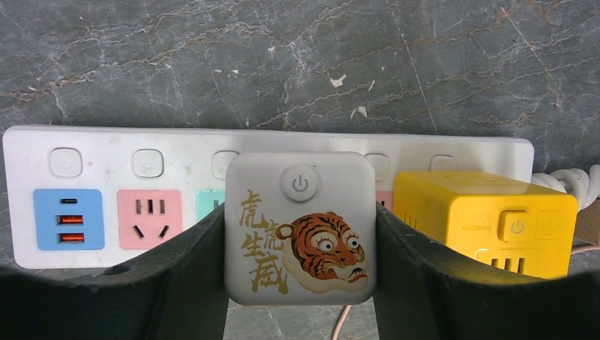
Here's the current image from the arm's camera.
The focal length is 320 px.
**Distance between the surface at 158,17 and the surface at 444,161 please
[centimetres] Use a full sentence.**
From the surface at 158,17 to the surface at 444,161 it is 19.1 cm.

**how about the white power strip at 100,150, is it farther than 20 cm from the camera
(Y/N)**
N

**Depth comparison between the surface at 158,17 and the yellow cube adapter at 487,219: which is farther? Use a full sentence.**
Given the surface at 158,17 and the yellow cube adapter at 487,219, the farther one from the lens is the surface at 158,17.

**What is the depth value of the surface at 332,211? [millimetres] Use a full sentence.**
Along the camera's viewing axis, the surface at 332,211 is 111 mm out.

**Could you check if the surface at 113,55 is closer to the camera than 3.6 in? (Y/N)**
N

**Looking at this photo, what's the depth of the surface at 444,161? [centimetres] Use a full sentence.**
The z-distance from the camera to the surface at 444,161 is 18.5 cm.

